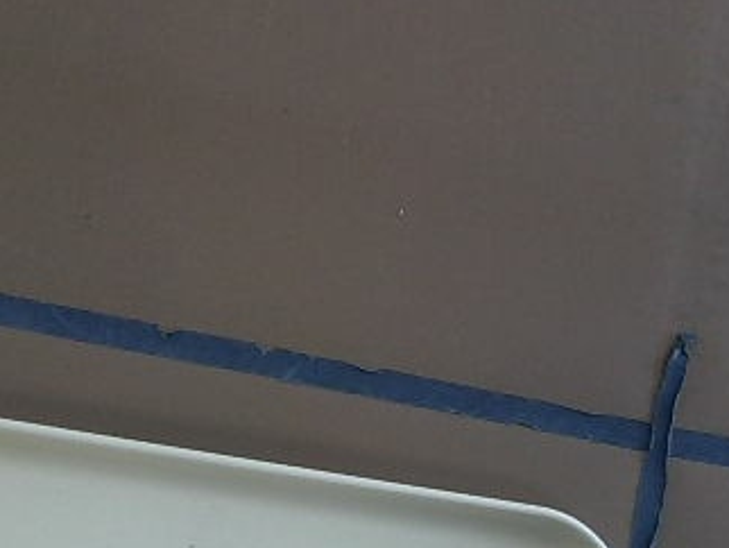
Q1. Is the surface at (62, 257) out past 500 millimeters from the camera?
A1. nope

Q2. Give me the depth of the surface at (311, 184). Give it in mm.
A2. 351

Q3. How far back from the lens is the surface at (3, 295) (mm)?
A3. 339

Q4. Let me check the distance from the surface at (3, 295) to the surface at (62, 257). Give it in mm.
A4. 21

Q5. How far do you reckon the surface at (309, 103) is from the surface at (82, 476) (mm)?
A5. 139

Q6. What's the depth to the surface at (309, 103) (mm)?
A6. 355

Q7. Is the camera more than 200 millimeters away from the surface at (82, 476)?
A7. yep

